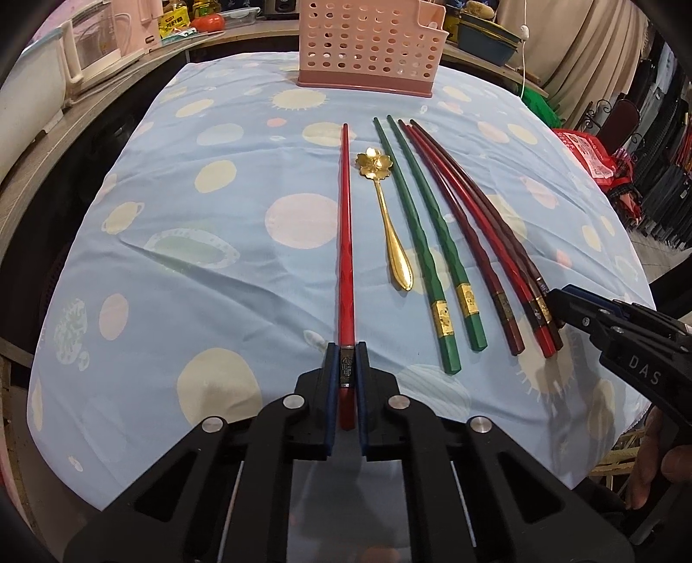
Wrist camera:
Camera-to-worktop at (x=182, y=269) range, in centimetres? 13.7
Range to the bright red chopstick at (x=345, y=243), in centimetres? 15.3
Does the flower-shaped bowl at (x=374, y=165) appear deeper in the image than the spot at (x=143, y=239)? yes
